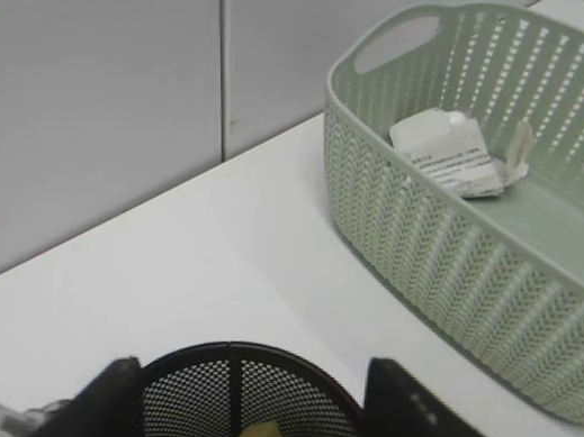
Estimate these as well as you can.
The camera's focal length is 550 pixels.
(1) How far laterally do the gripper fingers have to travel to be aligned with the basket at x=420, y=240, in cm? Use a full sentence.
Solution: With respect to the gripper tips, the lateral displacement of the basket at x=420, y=240 is 7.5 cm to the right.
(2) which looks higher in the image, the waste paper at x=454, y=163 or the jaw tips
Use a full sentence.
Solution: The waste paper at x=454, y=163 is higher in the image.
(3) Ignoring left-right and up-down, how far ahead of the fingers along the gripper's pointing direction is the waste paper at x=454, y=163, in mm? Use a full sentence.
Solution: Counting only the direction the gripper points, the waste paper at x=454, y=163 is ahead of the jaw tips by 219 mm.
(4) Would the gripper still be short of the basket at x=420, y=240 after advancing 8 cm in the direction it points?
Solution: yes
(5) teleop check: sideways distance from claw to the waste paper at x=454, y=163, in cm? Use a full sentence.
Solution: To be in line with the waste paper at x=454, y=163, the fingertips should slide 12.1 cm to the right.
